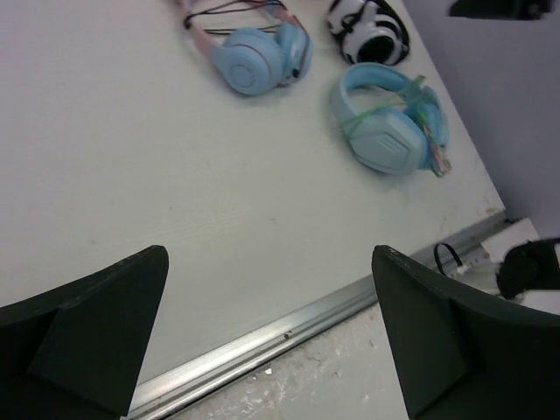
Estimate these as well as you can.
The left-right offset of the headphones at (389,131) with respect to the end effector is 6.1 inches right.
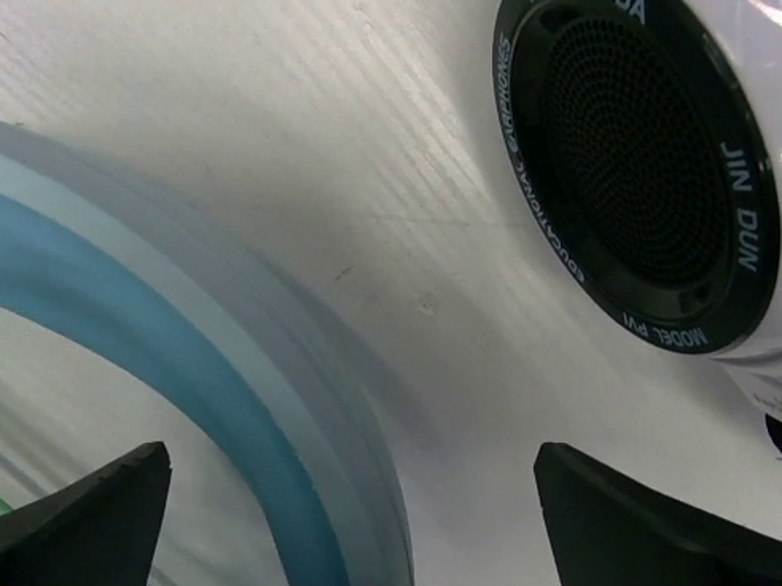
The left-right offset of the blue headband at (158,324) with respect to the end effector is 1.3 inches left.
